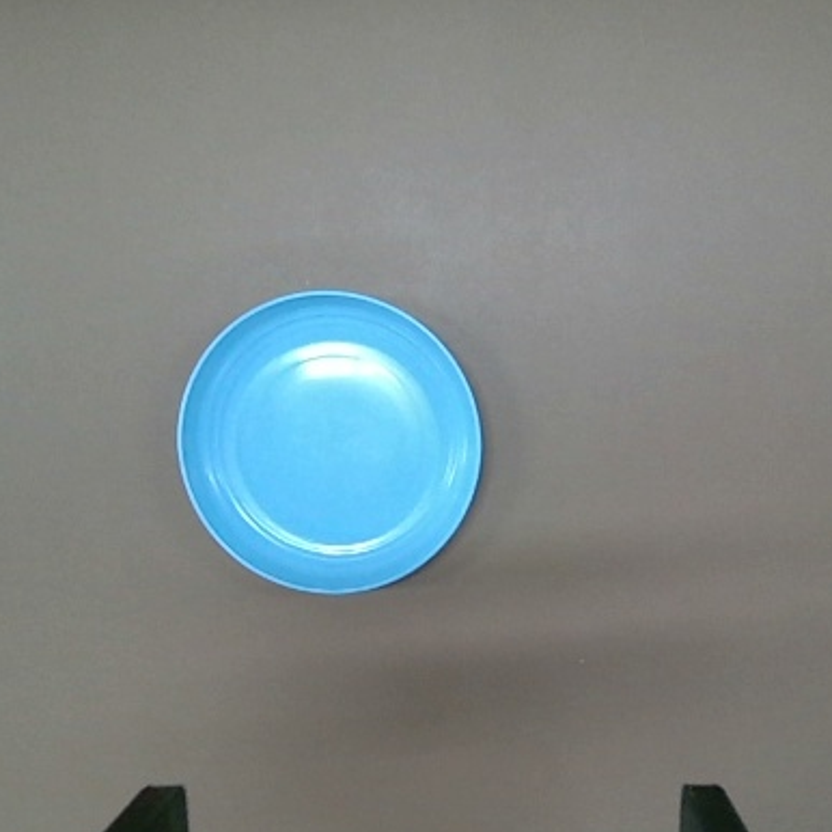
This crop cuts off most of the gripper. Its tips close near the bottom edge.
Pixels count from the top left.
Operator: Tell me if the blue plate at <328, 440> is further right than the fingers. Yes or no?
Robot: No.
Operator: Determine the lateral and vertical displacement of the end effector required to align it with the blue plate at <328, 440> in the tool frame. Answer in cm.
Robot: Move the gripper 9.8 cm left and 5.9 cm up.
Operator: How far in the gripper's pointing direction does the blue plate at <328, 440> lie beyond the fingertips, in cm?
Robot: 40.4 cm ahead.
